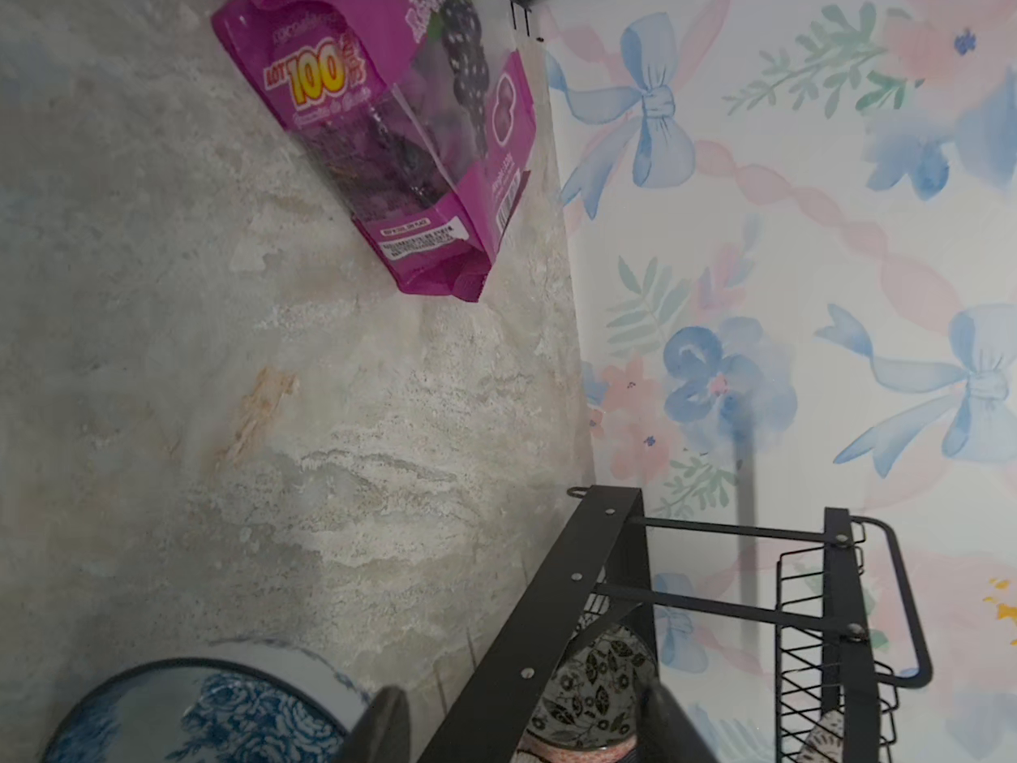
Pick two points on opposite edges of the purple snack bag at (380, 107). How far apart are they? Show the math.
True span ≈ 10.9 cm
Opposite edges: (312, 157), (486, 30)
Span in the image = √((486 - 312)² + (157 - 30)²) = 215 px
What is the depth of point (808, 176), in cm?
49.3
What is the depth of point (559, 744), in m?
0.344
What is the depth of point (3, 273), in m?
0.164
